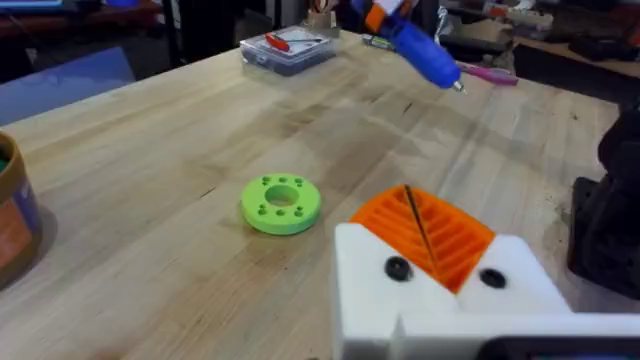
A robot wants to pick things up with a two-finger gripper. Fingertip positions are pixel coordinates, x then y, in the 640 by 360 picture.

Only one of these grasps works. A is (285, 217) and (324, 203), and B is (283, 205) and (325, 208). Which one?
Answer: B

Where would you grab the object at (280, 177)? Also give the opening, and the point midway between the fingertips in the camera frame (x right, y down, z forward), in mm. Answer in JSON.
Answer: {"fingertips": [[233, 232], [284, 204]], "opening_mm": 69, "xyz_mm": [-62, 37, 398]}

